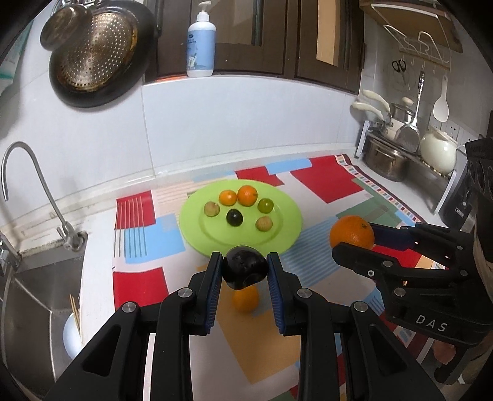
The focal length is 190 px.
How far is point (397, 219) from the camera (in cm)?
36.4
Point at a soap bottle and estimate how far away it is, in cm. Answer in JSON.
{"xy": [196, 59], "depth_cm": 28.0}
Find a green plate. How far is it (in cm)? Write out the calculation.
Location: (209, 234)
Endpoints: (179, 218), (301, 217)
Span in the image = sqrt((301 - 179)^2 + (218 - 217)^2) = 122 px
Real span: about 21.7 cm
Depth = focal length * real span / span in the image = 190 * 21.7 / 122 = 33.8 cm
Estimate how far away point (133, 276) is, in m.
0.235
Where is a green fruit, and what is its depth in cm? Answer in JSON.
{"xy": [266, 205], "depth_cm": 34.6}
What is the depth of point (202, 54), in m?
0.276
